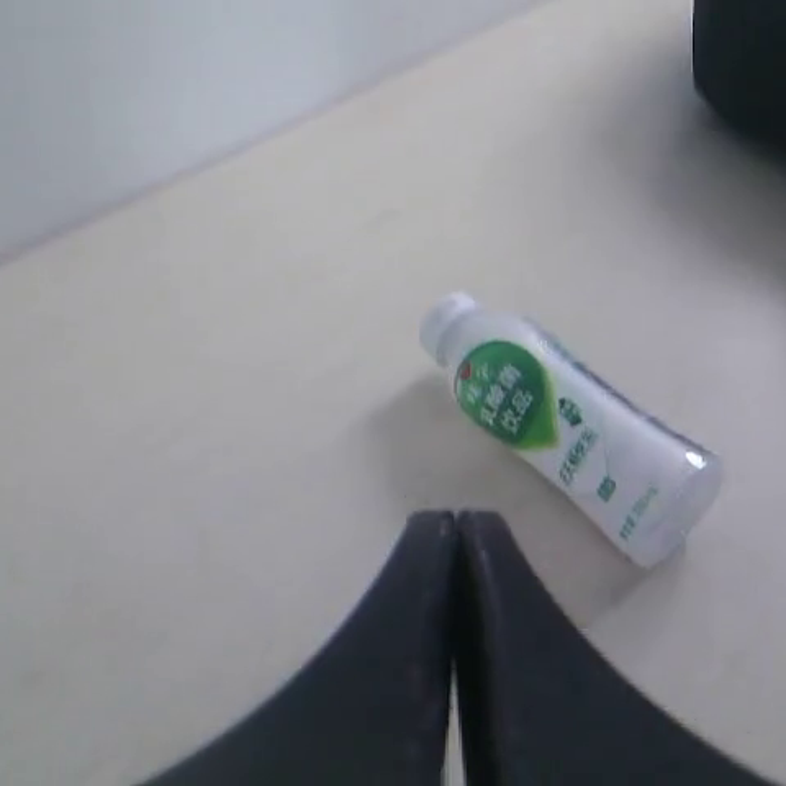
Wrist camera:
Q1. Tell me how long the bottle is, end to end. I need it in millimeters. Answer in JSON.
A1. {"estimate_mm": 183}

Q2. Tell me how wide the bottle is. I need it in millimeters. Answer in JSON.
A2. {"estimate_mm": 57}

